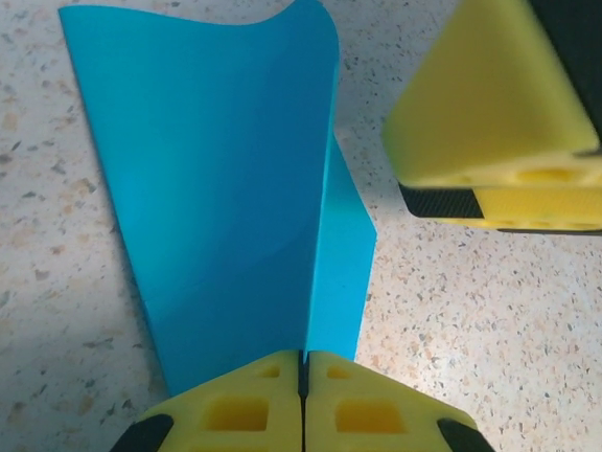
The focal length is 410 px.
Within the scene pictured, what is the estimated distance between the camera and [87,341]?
10.1 cm

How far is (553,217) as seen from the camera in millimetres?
116

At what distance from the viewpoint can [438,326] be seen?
0.163 meters

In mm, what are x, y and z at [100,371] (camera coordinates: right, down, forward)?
(-49, 36, 100)

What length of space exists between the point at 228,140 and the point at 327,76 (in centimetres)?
6.4

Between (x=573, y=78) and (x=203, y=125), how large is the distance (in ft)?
0.361

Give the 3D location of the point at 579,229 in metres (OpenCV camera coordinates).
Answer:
(0.086, 0.001, 0.125)

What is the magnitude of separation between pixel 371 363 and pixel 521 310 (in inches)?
3.85

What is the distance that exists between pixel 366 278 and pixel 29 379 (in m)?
0.107

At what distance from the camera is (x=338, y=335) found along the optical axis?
0.452ft

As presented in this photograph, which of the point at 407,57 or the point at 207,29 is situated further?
the point at 407,57

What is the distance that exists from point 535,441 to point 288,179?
0.149 metres

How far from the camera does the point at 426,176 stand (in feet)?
0.270

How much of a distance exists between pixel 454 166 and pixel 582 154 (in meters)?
0.021

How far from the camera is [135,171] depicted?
121 mm

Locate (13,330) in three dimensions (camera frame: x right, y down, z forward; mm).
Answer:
(-67, 24, 94)

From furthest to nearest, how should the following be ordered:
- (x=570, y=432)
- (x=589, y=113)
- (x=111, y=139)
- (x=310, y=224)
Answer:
1. (x=570, y=432)
2. (x=310, y=224)
3. (x=111, y=139)
4. (x=589, y=113)

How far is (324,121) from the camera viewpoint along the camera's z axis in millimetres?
169

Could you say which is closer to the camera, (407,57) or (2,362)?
(2,362)

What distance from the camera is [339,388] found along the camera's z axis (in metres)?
0.072

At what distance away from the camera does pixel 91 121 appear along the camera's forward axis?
4.70 inches

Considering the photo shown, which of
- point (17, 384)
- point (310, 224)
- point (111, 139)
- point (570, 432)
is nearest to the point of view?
point (17, 384)

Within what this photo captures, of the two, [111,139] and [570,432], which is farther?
[570,432]
